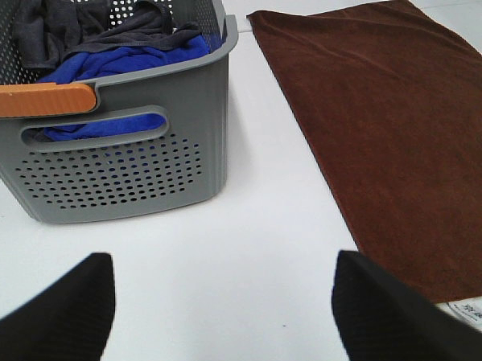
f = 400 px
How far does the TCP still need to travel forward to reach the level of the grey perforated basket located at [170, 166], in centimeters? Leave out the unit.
26.7
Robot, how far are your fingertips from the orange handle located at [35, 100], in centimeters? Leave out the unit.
23.7
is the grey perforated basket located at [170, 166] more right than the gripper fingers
No.
